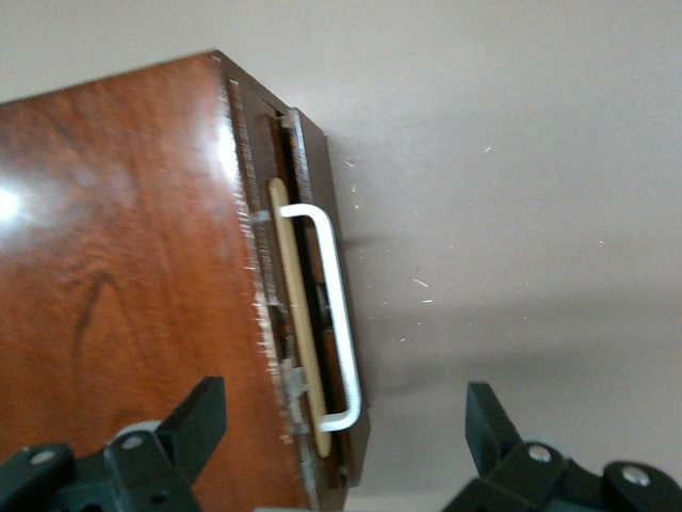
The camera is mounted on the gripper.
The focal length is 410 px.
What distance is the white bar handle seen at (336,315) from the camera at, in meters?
0.292 meters

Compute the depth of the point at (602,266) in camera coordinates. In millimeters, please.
402 millimeters

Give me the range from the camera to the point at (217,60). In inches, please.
9.1 inches

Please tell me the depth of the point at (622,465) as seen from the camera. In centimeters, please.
9.7 centimeters

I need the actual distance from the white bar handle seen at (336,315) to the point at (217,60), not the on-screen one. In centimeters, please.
17.6 centimeters

